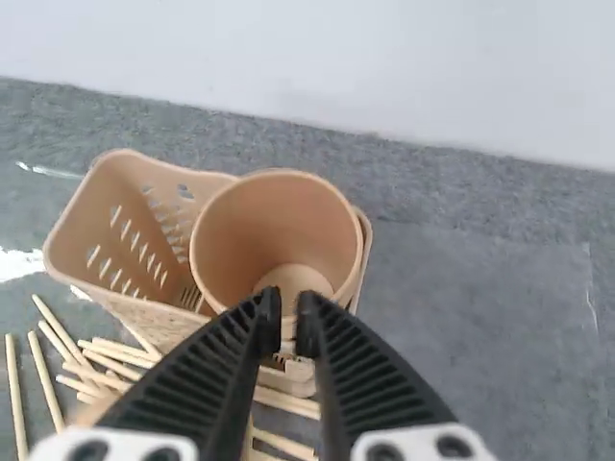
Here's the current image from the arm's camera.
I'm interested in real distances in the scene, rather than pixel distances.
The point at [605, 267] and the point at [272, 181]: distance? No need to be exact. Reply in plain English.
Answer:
Close to 0.33 m.
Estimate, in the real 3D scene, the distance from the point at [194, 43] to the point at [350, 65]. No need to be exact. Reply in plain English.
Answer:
I'd say 0.14 m.
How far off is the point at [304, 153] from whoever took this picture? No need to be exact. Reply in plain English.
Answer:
0.43 m.
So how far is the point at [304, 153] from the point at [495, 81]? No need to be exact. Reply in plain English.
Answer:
0.18 m
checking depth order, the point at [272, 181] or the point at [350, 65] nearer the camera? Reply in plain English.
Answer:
The point at [272, 181], it seems.
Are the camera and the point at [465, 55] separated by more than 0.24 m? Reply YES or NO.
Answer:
YES
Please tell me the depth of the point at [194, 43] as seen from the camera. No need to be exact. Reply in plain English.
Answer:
Its depth is about 0.38 m.
